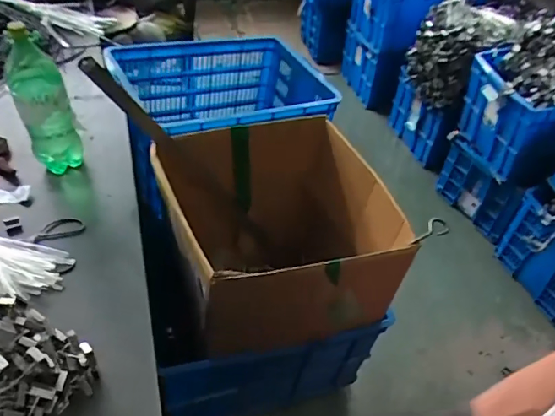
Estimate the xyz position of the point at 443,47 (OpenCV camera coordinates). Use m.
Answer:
(0.775, -0.742, 2.338)

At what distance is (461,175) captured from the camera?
2.33 m

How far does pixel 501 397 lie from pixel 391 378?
1160 millimetres

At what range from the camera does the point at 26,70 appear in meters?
1.05

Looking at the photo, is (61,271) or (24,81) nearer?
(61,271)

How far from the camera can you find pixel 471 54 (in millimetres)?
2321

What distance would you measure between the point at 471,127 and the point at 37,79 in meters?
1.89

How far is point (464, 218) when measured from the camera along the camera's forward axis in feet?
7.70

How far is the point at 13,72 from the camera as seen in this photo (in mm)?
1038

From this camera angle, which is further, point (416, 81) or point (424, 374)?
point (416, 81)

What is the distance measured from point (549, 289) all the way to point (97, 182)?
5.642 feet

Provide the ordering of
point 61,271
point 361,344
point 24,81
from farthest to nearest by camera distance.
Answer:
point 361,344 > point 24,81 > point 61,271

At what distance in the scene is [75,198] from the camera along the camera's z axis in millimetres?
1120

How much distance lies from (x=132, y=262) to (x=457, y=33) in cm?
198.0

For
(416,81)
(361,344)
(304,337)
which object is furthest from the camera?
(416,81)

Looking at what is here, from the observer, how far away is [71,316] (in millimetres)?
899

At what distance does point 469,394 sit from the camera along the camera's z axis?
1639 millimetres

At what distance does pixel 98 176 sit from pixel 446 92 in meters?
1.83

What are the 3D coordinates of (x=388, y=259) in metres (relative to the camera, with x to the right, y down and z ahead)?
(0.236, 0.112, 1.040)

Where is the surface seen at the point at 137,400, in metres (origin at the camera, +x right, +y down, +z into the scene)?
(-0.226, 0.310, 0.763)

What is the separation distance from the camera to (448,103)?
248.1 centimetres

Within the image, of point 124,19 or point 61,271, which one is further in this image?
point 124,19

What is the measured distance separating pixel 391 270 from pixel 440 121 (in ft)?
5.77
